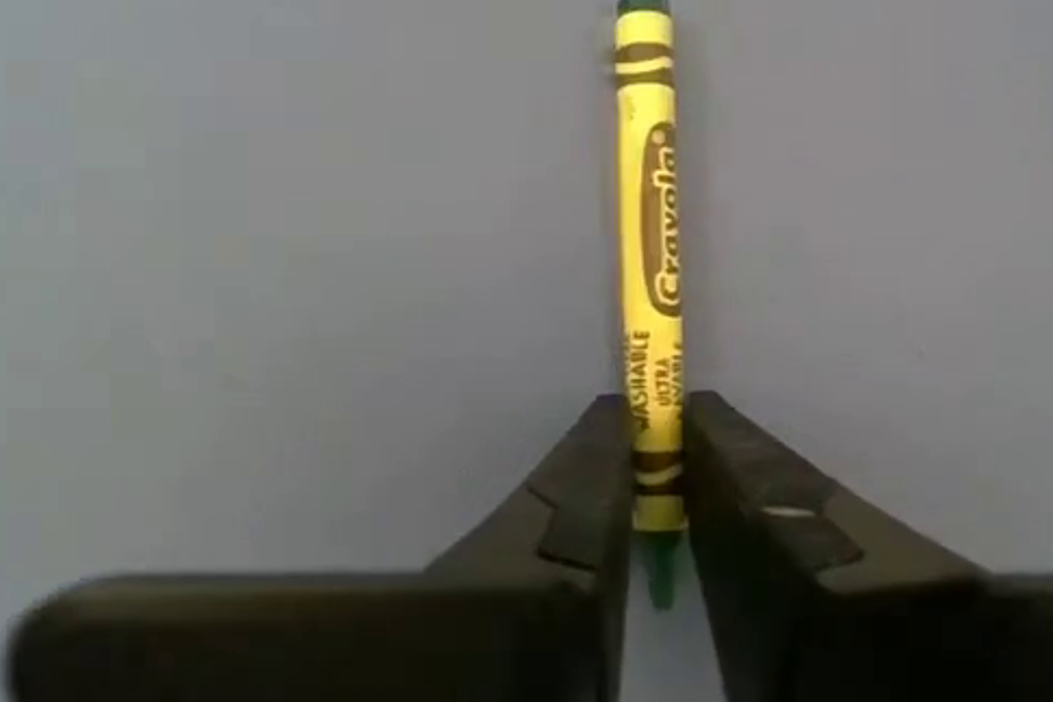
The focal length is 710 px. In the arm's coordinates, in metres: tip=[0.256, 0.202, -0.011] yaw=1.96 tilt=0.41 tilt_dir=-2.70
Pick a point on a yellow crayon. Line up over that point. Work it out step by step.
Yellow crayon: at (646, 226)
Where the gripper would land: (663, 433)
Offset right in the image ≈ -0.004 m
Offset up in the image ≈ 0.029 m
Image right, in the arm's axes = (cos(yaw), sin(yaw)) = (cos(1.96), sin(1.96)) = (-0.379, 0.925)
Image up, in the arm's axes = (-sin(yaw), cos(yaw)) = (-0.925, -0.379)
Move = offset right · image right + offset up · image up = -0.004 · (-0.379, 0.925) + 0.029 · (-0.925, -0.379) = (-0.025, -0.015) m
Goal = tip + move = (0.256, 0.202) + (-0.025, -0.015) = (0.231, 0.187) m
Length of the move = √((-0.025)² + (-0.015)²) = 0.029 m
Lined up before moving (within 0.02 m)? 0.029 ≥ 0.02, so no
